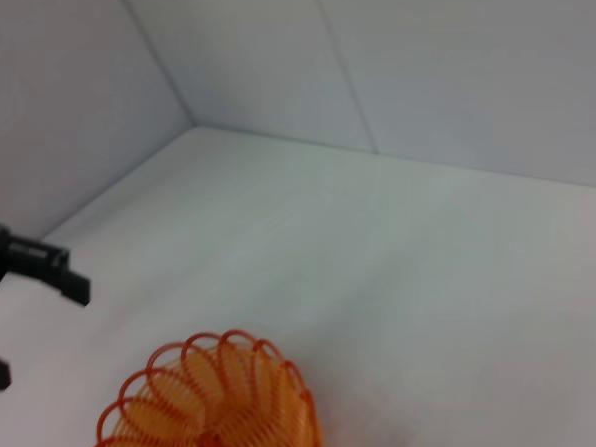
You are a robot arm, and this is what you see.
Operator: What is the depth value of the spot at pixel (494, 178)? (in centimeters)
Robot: 47.8 cm
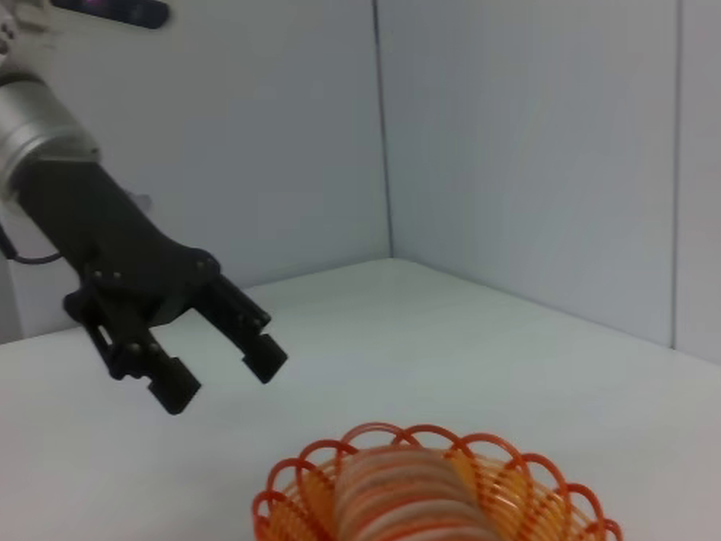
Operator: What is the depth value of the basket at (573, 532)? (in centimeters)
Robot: 34.9 cm
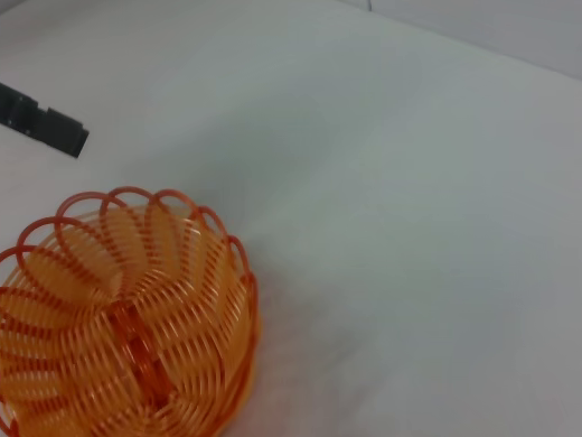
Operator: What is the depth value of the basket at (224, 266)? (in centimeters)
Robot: 32.5 cm
